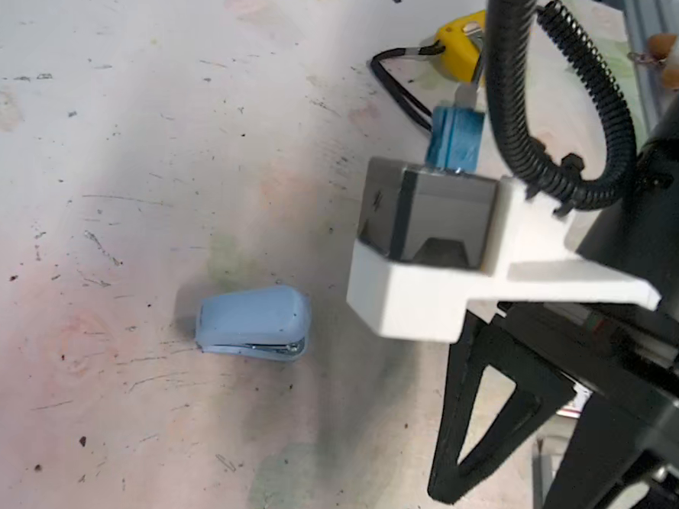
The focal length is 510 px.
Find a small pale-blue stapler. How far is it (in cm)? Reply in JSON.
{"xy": [253, 322], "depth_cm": 25.9}
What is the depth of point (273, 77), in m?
0.38
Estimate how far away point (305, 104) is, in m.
0.38
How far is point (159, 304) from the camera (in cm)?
29.0
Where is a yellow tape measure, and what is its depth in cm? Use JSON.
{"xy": [462, 43], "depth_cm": 41.4}
